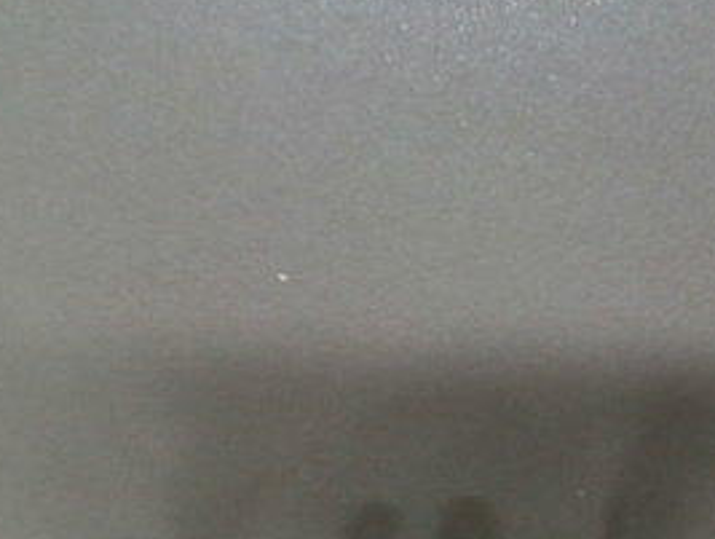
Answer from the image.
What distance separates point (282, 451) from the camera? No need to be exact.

about 0.16 m

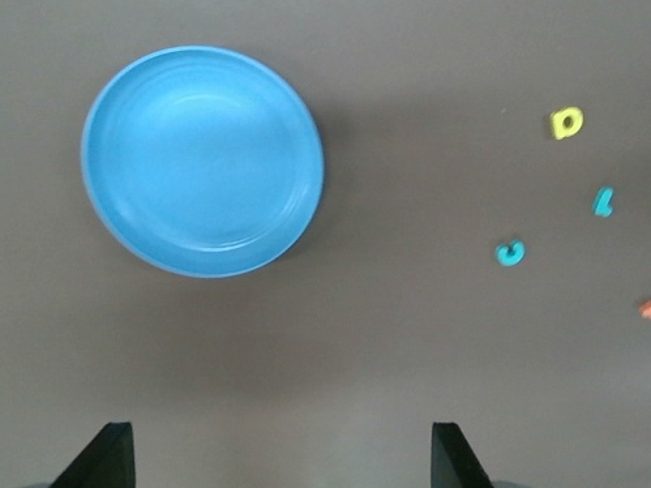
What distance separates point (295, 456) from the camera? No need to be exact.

about 0.58 m

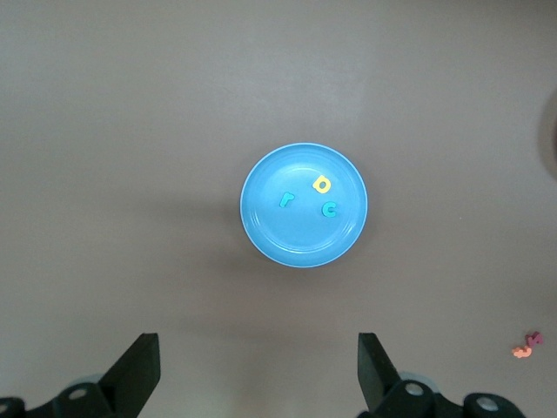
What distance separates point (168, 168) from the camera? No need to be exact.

about 0.53 m

